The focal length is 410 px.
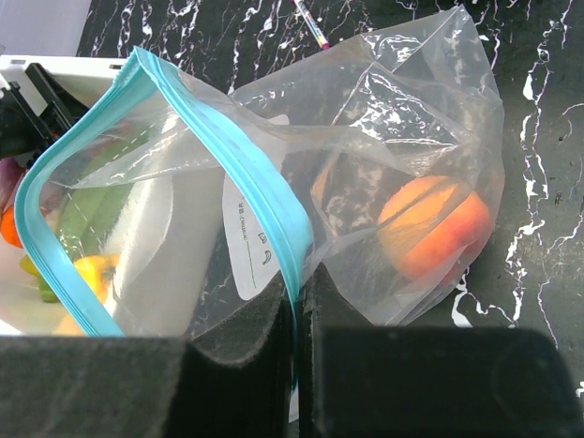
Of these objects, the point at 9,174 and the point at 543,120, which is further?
the point at 9,174

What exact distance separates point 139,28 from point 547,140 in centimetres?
64.3

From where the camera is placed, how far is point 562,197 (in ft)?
1.126

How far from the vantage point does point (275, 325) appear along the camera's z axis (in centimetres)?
9.0

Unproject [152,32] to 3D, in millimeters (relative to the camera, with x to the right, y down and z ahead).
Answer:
(-225, -303, 676)

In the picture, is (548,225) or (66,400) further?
(548,225)

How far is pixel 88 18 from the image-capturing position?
0.777 metres

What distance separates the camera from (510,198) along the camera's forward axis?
0.365m

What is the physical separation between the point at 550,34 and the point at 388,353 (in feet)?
1.524

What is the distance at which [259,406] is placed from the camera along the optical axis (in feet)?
0.212

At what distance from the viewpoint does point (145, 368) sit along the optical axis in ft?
0.109

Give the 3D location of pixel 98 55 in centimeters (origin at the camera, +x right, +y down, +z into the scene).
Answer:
(-33.6, -28.5, 73.5)

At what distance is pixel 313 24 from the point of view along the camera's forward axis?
20.27 inches

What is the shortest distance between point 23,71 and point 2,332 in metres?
0.324

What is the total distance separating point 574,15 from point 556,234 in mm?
216

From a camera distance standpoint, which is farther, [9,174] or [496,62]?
[9,174]

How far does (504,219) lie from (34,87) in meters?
0.578

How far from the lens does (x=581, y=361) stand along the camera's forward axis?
31 millimetres

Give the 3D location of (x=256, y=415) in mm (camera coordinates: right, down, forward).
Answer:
(-5, 30, 62)

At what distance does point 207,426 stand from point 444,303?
14.45 inches

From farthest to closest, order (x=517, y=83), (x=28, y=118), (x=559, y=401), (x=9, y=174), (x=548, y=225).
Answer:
(x=9, y=174) → (x=28, y=118) → (x=517, y=83) → (x=548, y=225) → (x=559, y=401)

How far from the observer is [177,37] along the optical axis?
64.3cm

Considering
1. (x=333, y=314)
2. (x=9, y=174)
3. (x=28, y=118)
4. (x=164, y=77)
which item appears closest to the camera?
(x=333, y=314)
